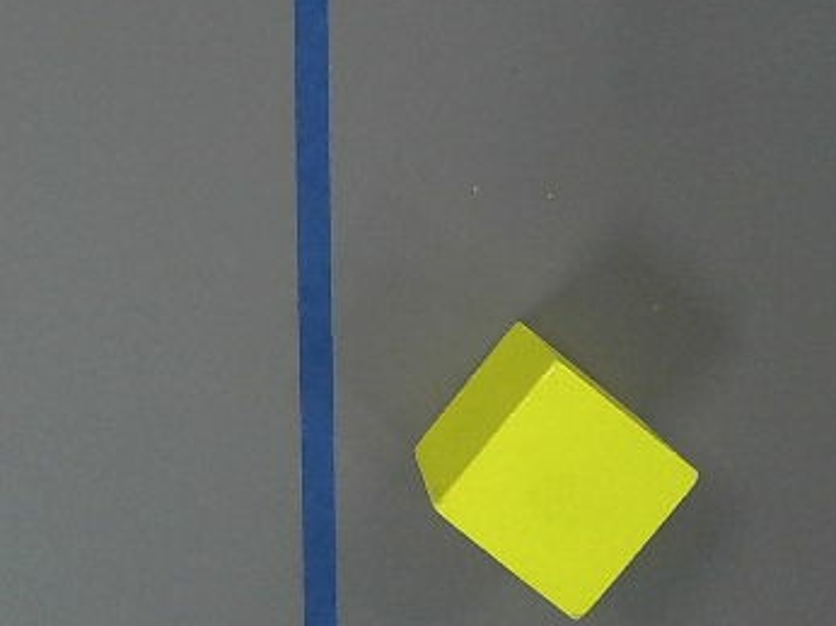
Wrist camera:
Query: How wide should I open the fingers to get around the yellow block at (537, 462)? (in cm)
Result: about 6.5 cm
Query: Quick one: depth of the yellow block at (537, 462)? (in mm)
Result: about 285 mm
